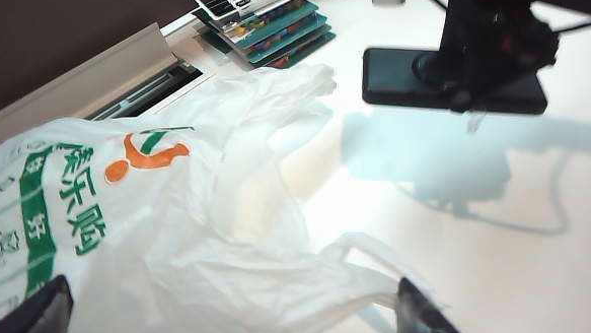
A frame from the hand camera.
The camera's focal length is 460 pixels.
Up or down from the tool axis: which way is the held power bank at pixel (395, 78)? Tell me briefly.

Move the gripper down.

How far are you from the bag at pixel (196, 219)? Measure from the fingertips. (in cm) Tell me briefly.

Close to 15.9 cm.

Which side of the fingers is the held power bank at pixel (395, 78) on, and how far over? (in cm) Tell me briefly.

Something like 10.6 cm right.

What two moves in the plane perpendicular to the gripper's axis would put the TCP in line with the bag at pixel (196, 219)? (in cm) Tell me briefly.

Go 3.5 cm left and 9.4 cm down.

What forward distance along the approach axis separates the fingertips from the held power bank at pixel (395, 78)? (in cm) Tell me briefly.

28.2 cm more.

